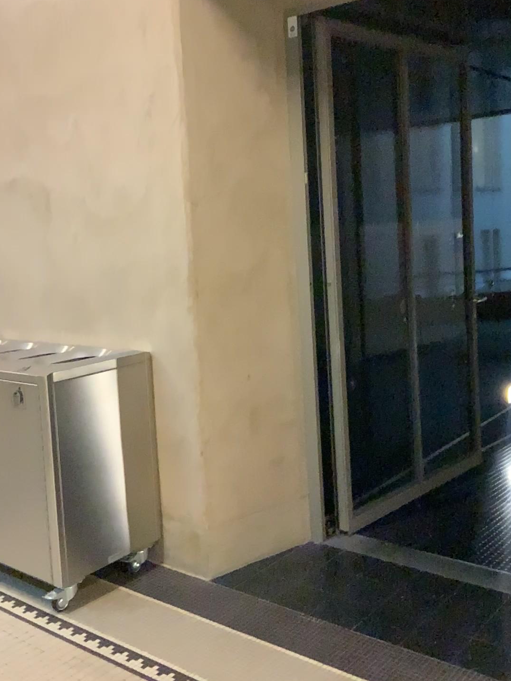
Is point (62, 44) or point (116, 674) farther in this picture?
point (62, 44)

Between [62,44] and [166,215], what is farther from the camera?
[62,44]

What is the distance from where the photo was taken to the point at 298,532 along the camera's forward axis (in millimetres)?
3755

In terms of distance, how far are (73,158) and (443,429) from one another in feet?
9.53

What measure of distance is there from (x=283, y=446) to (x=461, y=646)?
1.22m

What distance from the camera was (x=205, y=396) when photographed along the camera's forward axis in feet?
11.1

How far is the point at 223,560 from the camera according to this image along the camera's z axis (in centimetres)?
352

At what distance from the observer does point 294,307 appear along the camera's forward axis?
364cm

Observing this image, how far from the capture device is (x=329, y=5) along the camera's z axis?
3386mm

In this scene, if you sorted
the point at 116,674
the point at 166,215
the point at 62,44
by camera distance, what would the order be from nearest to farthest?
the point at 116,674 → the point at 166,215 → the point at 62,44

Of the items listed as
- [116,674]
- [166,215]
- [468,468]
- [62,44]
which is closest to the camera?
[116,674]

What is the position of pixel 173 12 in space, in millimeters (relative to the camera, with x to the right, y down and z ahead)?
(-344, -1372, 3090)

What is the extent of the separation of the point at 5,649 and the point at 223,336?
4.87ft

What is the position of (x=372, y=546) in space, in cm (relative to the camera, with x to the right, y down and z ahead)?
(54, 95, 357)

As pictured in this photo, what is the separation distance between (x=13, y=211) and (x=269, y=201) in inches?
57.4

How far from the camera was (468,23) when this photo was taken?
4271 mm

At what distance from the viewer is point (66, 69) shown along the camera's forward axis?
359cm

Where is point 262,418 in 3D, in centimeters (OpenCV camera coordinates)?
(3, 36, 359)

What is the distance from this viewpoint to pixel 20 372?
10.5 ft

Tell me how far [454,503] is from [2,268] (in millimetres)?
2799

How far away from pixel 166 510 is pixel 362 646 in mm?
1153

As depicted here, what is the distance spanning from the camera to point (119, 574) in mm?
3482

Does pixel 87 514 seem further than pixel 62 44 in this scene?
No
